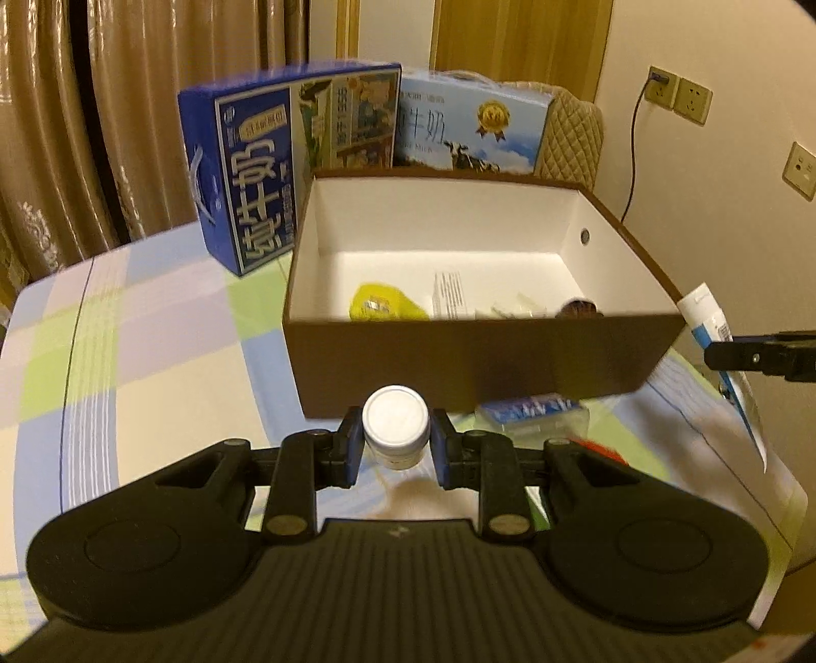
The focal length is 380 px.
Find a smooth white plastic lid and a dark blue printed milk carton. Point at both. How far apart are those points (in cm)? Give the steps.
Smooth white plastic lid: at (395, 413), depth ≈ 13.3 cm
Dark blue printed milk carton: at (259, 132), depth ≈ 34.1 cm
Difference across the image ≈ 27.1 cm
Depth difference = 34.1 − 13.3 = 20.8 cm
Distance = √(difference across the image² + depth difference²) = √(27.1² + 20.8²) = 34.2 cm
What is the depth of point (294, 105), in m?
0.354
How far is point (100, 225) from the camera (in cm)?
105.5
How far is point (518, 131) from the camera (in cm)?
46.0
